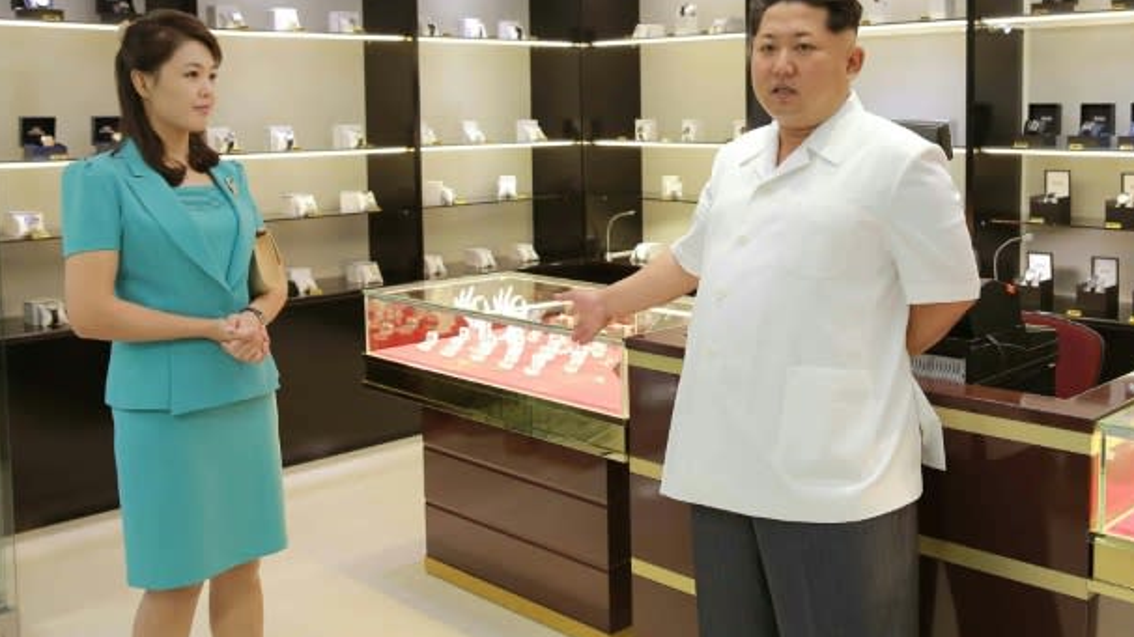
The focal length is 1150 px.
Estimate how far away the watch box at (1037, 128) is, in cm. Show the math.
Edges: (1022, 126), (1062, 125)
Physical size ≈ 16.6 cm
Size in pixels = √((1062 − 1022)² + (126 − 125)²) = 40 px
Depth = focal length × physical size / size in pixels = 1150 × 16.6 / 40 = 477.2 cm
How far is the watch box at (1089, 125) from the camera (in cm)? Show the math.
Edges: (1067, 136), (1113, 136)
Physical size ≈ 18.6 cm
Size in pixels = 1113 − 1067 = 46 px
Depth = focal length × physical size / size in pixels = 1150 × 18.6 / 46 = 465.0 cm
